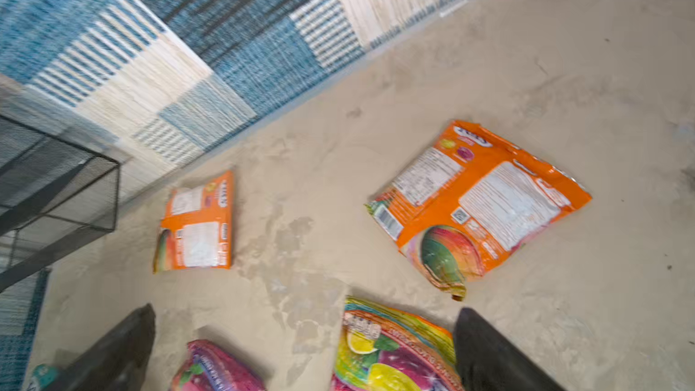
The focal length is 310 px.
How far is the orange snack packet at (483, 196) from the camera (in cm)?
29.1
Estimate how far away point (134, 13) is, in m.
0.389
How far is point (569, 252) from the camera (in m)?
0.262
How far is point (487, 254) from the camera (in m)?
0.269
